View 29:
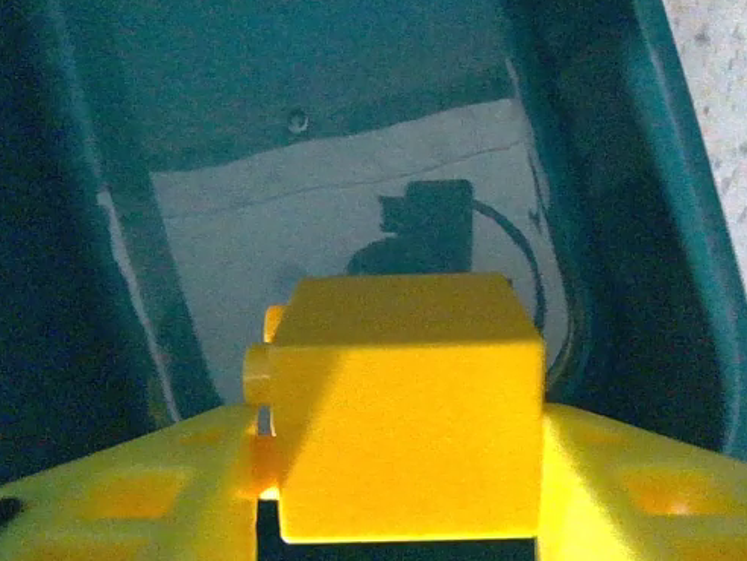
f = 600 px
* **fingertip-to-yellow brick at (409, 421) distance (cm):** 1.0
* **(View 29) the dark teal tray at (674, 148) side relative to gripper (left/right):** right
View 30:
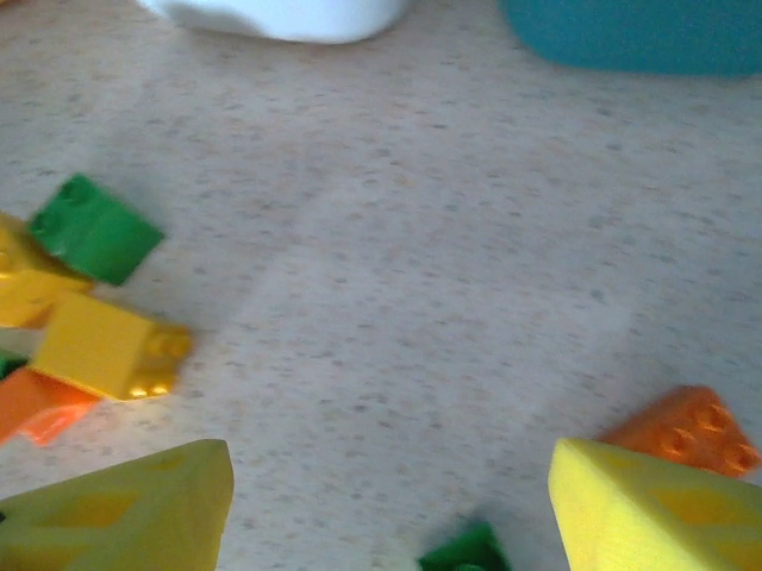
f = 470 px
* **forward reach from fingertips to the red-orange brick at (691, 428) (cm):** 6.0
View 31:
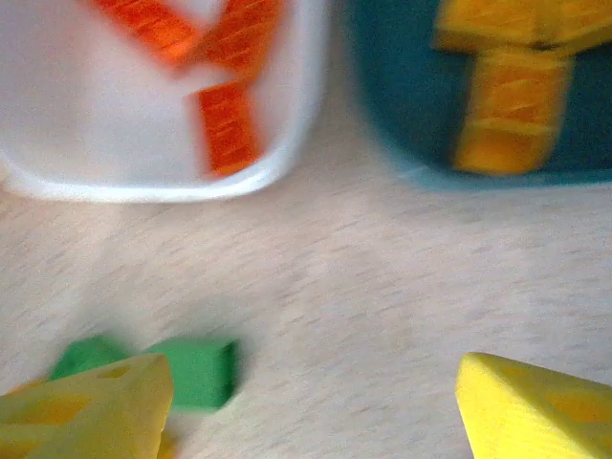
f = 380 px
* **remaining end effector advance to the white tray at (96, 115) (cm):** 17.2
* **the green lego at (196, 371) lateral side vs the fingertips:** left
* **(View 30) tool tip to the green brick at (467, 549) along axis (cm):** 4.4
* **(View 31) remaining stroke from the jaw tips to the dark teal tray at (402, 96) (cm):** 15.7
